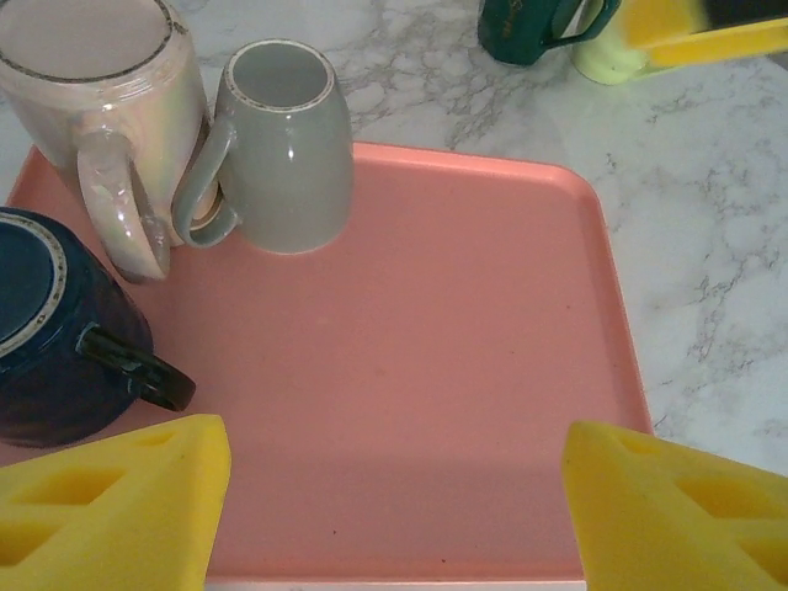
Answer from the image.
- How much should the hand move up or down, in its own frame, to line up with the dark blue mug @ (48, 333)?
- down 2.9 cm
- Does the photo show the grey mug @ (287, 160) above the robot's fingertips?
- yes
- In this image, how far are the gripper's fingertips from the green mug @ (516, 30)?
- roughly 39.5 cm
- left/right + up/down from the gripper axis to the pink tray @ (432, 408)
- right 1.9 cm / down 11.8 cm
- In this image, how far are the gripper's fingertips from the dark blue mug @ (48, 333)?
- roughly 15.6 cm
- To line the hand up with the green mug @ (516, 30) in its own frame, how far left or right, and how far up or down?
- right 9.3 cm / up 6.7 cm
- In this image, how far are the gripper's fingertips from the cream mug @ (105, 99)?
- roughly 19.3 cm
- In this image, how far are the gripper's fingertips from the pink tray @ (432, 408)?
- roughly 18.2 cm
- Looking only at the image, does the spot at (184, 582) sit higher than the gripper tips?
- no
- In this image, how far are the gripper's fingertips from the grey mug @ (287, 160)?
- roughly 18.1 cm
